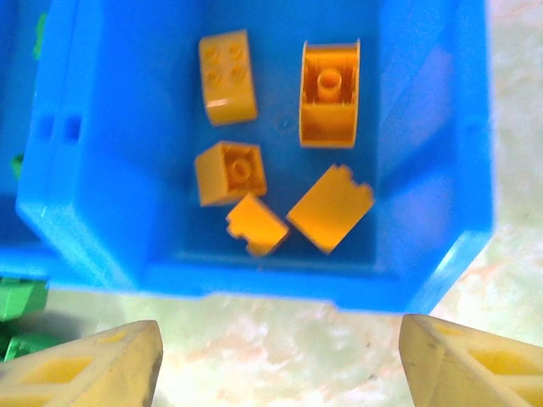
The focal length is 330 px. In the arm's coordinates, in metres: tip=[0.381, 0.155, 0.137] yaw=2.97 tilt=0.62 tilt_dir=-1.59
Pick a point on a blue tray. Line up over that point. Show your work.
Blue tray: pixel (255, 281)
Spot straight below the gripper: (294, 303)
Error right in the image ≈ -0.018 m
Error up in the image ≈ 0.011 m
Image right, in the arm's axes = (cos(yaw), sin(yaw)) = (cos(2.97), sin(2.97)) = (-0.985, 0.171)
Image up, in the arm's axes = (-sin(yaw), cos(yaw)) = (-0.171, -0.985)
Move = error right × image right + error up × image up = -0.018 × (-0.985, 0.171) + 0.011 × (-0.171, -0.985) = (0.016, -0.014) m
Goal = tip + move = (0.381, 0.155) + (0.016, -0.014) = (0.397, 0.141) m
Length of the move = √(0.016² + (-0.014)²) = 0.021 m
Already lined up (within 0.02 m)? 0.021 ≥ 0.02, so no
